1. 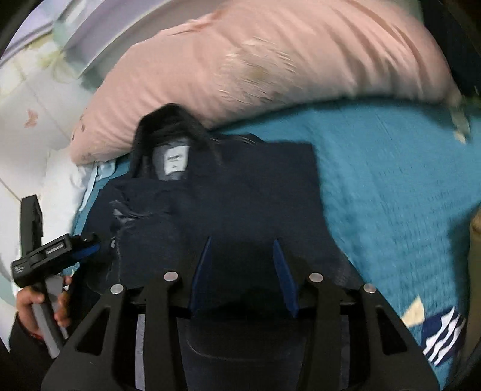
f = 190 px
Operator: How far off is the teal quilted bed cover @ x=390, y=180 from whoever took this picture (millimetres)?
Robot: From the viewpoint of this photo, the teal quilted bed cover @ x=390, y=180 is 170 mm away.
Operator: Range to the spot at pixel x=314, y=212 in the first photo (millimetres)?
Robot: The camera depth at the spot at pixel x=314, y=212 in the first photo is 180 mm.
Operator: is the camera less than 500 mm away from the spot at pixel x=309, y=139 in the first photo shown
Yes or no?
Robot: yes
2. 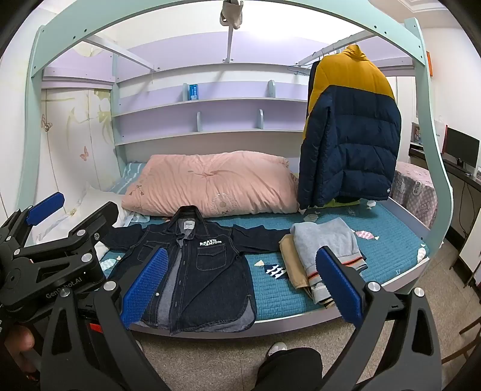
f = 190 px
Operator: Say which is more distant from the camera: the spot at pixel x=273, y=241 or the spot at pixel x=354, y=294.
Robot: Between the spot at pixel x=273, y=241 and the spot at pixel x=354, y=294, the object deeper in the scene is the spot at pixel x=273, y=241.
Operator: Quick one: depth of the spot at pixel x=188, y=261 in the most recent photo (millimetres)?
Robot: The spot at pixel x=188, y=261 in the most recent photo lies at roughly 658 mm from the camera.
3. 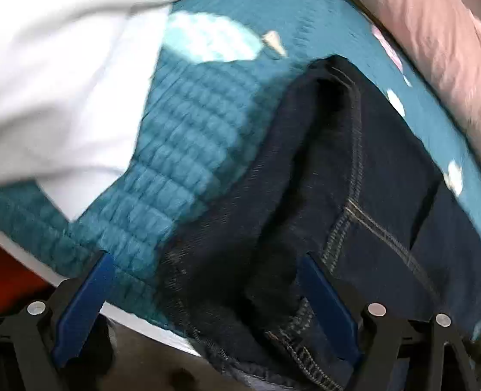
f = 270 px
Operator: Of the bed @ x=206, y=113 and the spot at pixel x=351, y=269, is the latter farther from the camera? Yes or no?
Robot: no
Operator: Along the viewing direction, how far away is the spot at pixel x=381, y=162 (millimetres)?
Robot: From the viewpoint of this photo, the spot at pixel x=381, y=162 is 179 mm away.
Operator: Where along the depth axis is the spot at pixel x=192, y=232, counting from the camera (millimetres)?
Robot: Seen from the camera, the spot at pixel x=192, y=232 lies at a depth of 125 mm.
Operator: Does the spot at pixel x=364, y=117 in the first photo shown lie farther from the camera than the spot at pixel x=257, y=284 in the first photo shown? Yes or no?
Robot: yes
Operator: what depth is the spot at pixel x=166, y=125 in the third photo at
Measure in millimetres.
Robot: The depth of the spot at pixel x=166, y=125 in the third photo is 151 mm.
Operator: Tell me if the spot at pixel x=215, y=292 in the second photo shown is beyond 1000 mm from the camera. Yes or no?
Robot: no
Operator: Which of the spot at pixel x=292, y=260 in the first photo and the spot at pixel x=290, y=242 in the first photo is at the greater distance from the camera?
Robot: Ranking the spot at pixel x=292, y=260 in the first photo and the spot at pixel x=290, y=242 in the first photo by depth, the farther comes out as the spot at pixel x=290, y=242 in the first photo.
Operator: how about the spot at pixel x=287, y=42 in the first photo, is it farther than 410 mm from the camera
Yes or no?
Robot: no
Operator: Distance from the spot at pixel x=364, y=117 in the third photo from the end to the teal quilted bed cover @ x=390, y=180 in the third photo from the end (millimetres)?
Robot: The distance from the teal quilted bed cover @ x=390, y=180 in the third photo from the end to the spot at pixel x=364, y=117 in the third photo from the end is 132 mm.
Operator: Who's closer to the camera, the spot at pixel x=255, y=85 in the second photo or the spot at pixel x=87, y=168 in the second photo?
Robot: Of the spot at pixel x=255, y=85 in the second photo and the spot at pixel x=87, y=168 in the second photo, the shallower in depth is the spot at pixel x=87, y=168 in the second photo.
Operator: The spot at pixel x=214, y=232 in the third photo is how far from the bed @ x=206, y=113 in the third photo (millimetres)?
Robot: The distance from the bed @ x=206, y=113 in the third photo to the spot at pixel x=214, y=232 in the third photo is 82 mm.
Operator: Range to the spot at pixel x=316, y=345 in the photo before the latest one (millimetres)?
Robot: The spot at pixel x=316, y=345 in the photo before the latest one lies at roughly 615 mm from the camera.
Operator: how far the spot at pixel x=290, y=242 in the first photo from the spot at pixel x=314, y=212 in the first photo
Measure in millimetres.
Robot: The distance separating the spot at pixel x=290, y=242 in the first photo and the spot at pixel x=314, y=212 in the first photo is roughly 41 mm.
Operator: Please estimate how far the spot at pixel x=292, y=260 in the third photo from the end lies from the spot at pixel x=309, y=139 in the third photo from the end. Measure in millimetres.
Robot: Measured in 3D, the distance from the spot at pixel x=292, y=260 in the third photo from the end to the spot at pixel x=309, y=139 in the third photo from the end is 209 mm.
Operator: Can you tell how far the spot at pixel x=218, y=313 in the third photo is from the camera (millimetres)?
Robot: The image puts the spot at pixel x=218, y=313 in the third photo at a depth of 115 mm.
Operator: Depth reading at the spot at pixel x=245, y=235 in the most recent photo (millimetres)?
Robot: Relative to the camera, the spot at pixel x=245, y=235 in the most recent photo sits at a depth of 133 mm.
